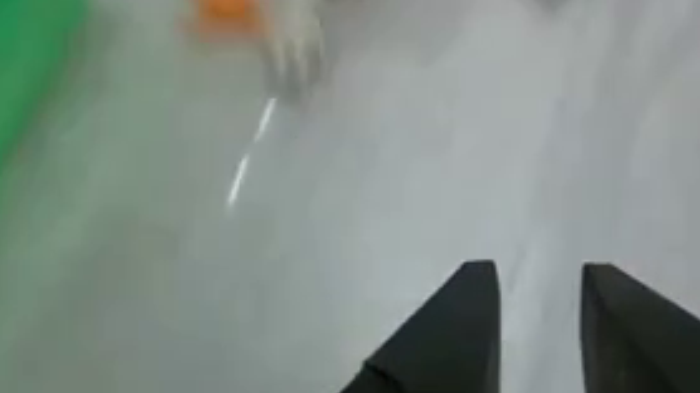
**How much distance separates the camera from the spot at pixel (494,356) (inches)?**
The spot at pixel (494,356) sits about 3.2 inches away.

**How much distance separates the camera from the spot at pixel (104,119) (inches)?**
The spot at pixel (104,119) sits about 9.4 inches away.

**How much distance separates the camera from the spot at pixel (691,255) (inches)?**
The spot at pixel (691,255) sits about 9.3 inches away.

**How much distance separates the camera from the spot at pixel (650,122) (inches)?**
The spot at pixel (650,122) sits about 9.8 inches away.

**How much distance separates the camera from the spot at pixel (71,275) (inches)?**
The spot at pixel (71,275) sits about 8.9 inches away.

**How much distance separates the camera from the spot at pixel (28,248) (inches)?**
The spot at pixel (28,248) sits about 9.0 inches away.

